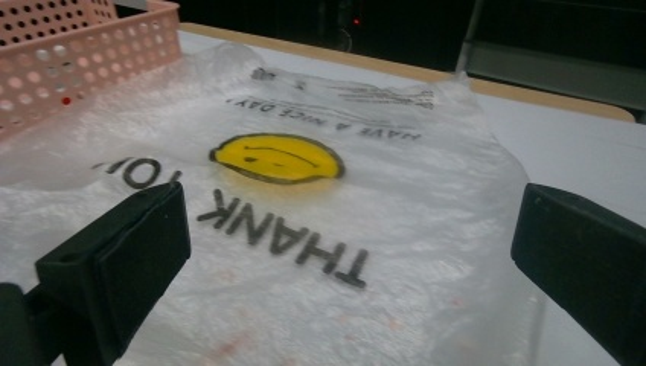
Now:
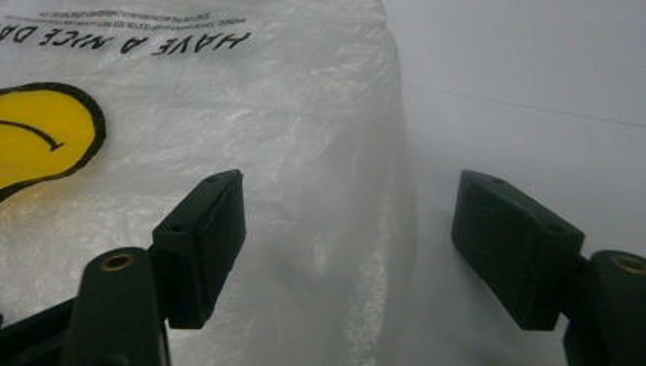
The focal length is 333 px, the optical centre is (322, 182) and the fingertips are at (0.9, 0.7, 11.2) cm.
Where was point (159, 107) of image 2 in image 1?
[373, 158]
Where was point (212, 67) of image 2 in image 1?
[401, 146]
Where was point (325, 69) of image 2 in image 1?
[472, 157]
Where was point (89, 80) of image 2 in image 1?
[321, 138]
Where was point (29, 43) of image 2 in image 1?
[272, 113]
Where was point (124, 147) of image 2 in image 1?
[358, 173]
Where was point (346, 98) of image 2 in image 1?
[489, 170]
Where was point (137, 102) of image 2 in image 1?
[358, 154]
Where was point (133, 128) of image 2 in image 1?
[360, 165]
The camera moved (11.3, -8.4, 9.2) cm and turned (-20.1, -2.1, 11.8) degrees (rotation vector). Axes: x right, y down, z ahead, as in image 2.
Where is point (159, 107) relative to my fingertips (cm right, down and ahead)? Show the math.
In image 1: (373, 158)
Lens distortion: small
Without the rotation = (373, 158) rotated by (20.1, 2.1, -11.8) degrees = (372, 20)
Shift in x = 372 - 159 = 213 px
Pixels from centre = 372 - 322 = 50 px
Depth = (focal length * move right - pixels from centre * move ahead) / shift = (333 * 11.3 - 50 * 9.2) / 213 = (3762.9 - 460) / 213 = 3302.9 / 213 = 15.5 cm
Right of the camera = (x - centre x) * depth / focal length = (159 - 322) * 15.5 / 333 = -7.6 cm
Down from the camera = (y - centre y) * depth / focal length = (107 - 182) * 15.5 / 333 = -3.5 cm
Offset = (right, down, depth) - fingertips = (-7.6, -3.5, 15.5) - (0.9, 0.7, 11.2) = (-8.5, -4.2, 4.3) cm
Between the fingers? no
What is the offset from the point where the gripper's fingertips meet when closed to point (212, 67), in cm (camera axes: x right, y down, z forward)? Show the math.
In image 1: (401, 146)
Lens distortion: small
Without the rotation = (401, 146) rotated by (20.1, 2.1, -11.8) degrees = (401, -2)
Shift in x = 401 - 212 = 189 px
Pixels from centre = 401 - 322 = 79 px
Depth = (focal length * move right - pixels from centre * move ahead) / shift = (333 * 11.3 - 79 * 9.2) / 189 = (3762.9 - 726.8) / 189 = 3036.1 / 189 = 16.1 cm
Right of the camera = (x - centre x) * depth / focal length = (212 - 322) * 16.1 / 333 = -5.3 cm
Down from the camera = (y - centre y) * depth / focal length = (67 - 182) * 16.1 / 333 = -5.6 cm
Offset = (right, down, depth) - fingertips = (-5.3, -5.6, 16.1) - (0.9, 0.7, 11.2) = (-6.2, -6.3, 4.9) cm
Between the fingers? no
